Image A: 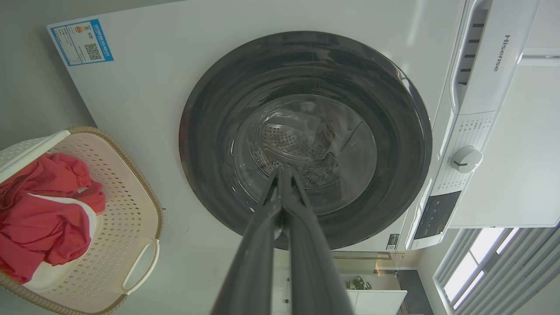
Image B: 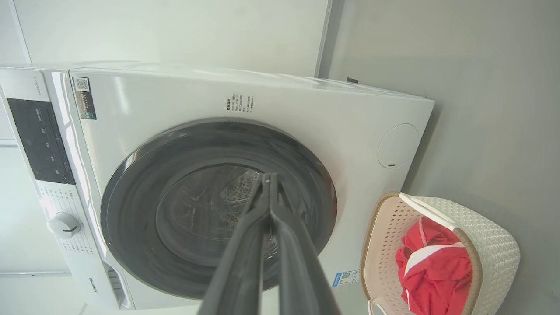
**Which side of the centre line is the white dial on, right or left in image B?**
left

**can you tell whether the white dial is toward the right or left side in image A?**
right

